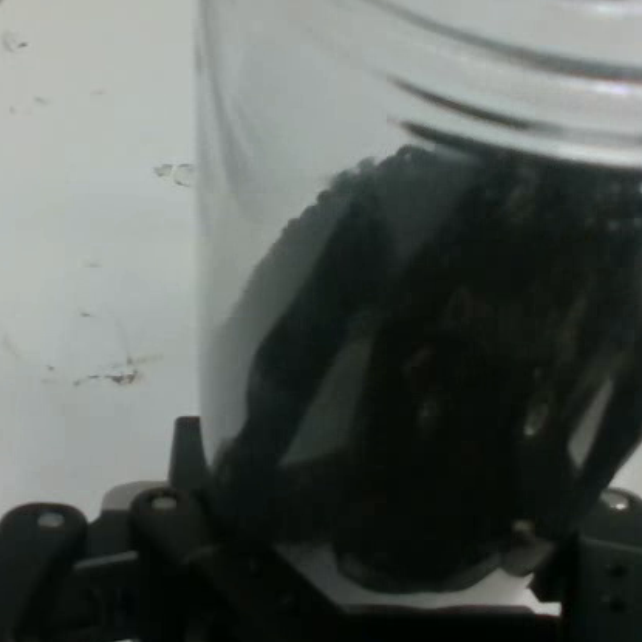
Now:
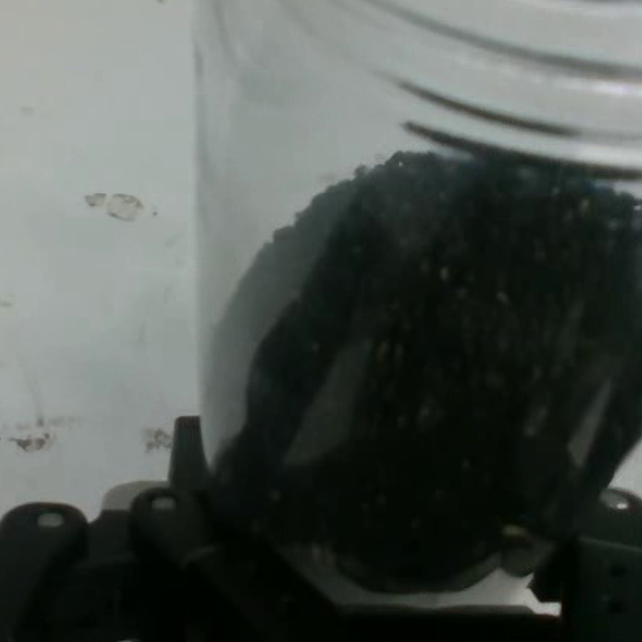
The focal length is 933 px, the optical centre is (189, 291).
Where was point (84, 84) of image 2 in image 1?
[147, 66]
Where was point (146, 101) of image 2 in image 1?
[202, 79]
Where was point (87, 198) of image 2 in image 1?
[156, 170]
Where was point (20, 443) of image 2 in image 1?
[115, 379]
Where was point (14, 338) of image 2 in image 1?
[103, 293]
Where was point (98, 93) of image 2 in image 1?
[159, 74]
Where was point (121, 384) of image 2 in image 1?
[193, 328]
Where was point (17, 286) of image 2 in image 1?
[102, 250]
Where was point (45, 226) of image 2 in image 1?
[122, 197]
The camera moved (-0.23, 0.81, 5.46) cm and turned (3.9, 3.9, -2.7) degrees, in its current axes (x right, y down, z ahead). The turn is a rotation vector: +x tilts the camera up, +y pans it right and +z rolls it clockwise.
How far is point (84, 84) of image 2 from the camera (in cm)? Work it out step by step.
Match in image 1: (147, 66)
Lens distortion: small
With the camera's turn undone = (147, 66) rotated by (-3.9, -3.9, 2.7) degrees = (93, 128)
Parallax in y = 128 - 84 = 44 px
Pixels from centre = 128 - 291 = -163 px
Depth = (focal length · move down - pixels from centre · move ahead) / parallax = (933 · 0.81 - (-163) · 5.46) / 44 = (755.73 - (-889.98)) / 44 = 1645.71 / 44 = 37.4 cm
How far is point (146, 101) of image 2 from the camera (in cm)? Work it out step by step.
Match in image 1: (202, 79)
Lens distortion: small
With the camera's turn undone = (202, 79) rotated by (-3.9, -3.9, 2.7) degrees = (147, 144)
Parallax in y = 144 - 101 = 43 px
Pixels from centre = 144 - 291 = -147 px
Depth = (focal length · move down - pixels from centre · move ahead) / parallax = (933 · 0.81 - (-147) · 5.46) / 43 = (755.73 - (-802.62)) / 43 = 1558.35 / 43 = 36.2 cm
